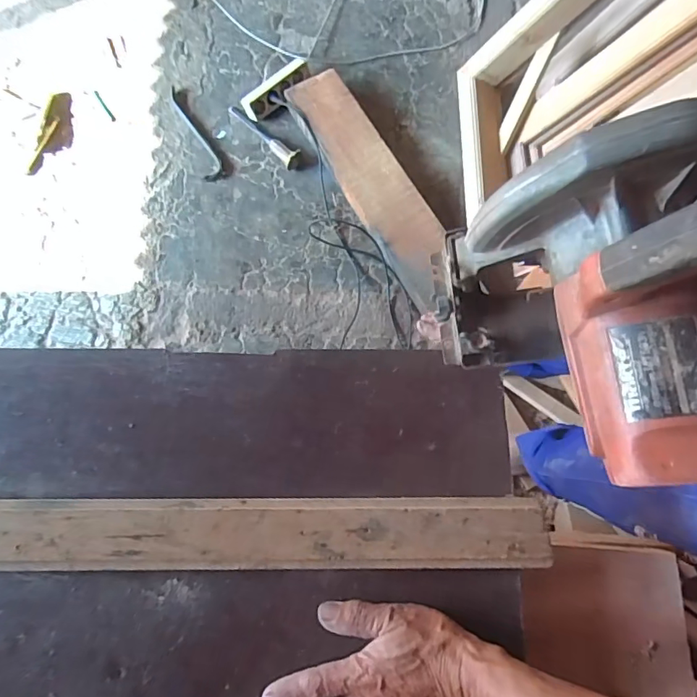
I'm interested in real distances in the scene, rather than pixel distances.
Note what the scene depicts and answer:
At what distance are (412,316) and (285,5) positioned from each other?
3.177 feet

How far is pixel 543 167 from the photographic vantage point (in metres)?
0.312

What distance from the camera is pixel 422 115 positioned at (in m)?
1.307

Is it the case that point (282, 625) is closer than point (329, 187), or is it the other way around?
point (282, 625)

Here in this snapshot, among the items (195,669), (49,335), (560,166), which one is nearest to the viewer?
(560,166)

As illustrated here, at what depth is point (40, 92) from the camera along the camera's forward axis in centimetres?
127.9

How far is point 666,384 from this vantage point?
0.293m

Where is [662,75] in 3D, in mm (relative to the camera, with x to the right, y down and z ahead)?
(635, -553, 980)

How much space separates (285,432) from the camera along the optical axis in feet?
1.465

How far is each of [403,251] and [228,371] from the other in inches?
30.83

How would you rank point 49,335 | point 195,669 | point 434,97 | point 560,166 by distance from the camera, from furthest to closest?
point 434,97
point 49,335
point 195,669
point 560,166

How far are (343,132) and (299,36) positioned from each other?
371mm

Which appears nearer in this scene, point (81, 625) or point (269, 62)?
point (81, 625)

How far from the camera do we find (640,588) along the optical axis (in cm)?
45.0

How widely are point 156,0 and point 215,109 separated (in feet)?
1.209

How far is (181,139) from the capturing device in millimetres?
1277

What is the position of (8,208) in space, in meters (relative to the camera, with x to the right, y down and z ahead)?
(-0.884, -0.364, 1.257)

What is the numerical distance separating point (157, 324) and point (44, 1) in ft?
3.330

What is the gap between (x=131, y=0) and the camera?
1329mm

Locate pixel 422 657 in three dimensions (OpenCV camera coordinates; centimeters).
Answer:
(5.7, 23.6, 36.9)

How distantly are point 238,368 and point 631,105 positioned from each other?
1.072 m

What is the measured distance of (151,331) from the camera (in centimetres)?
118.8

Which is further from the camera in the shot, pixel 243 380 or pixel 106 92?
pixel 106 92
